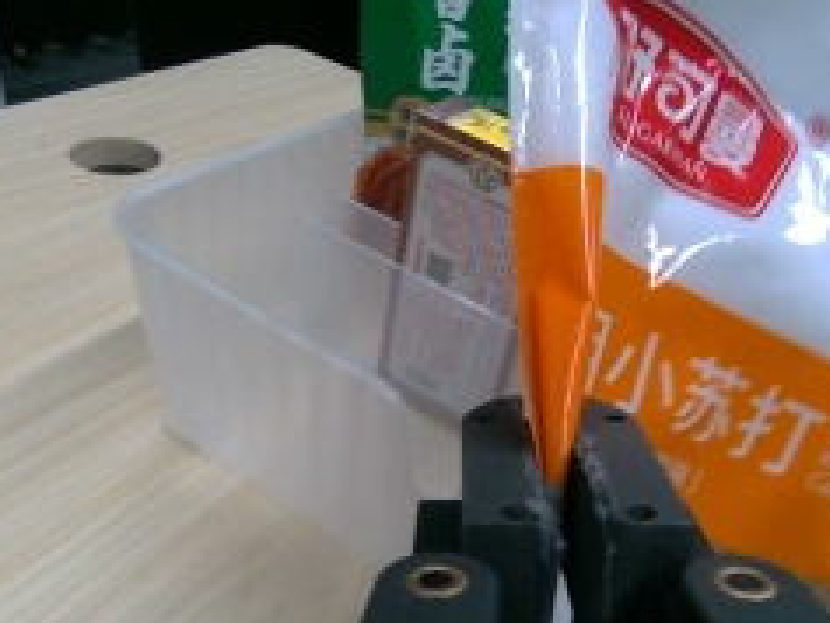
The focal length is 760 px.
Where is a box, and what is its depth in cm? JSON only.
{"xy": [271, 281], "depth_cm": 32.2}
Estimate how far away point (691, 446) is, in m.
0.147
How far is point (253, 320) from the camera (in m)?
0.215
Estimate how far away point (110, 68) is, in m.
1.928
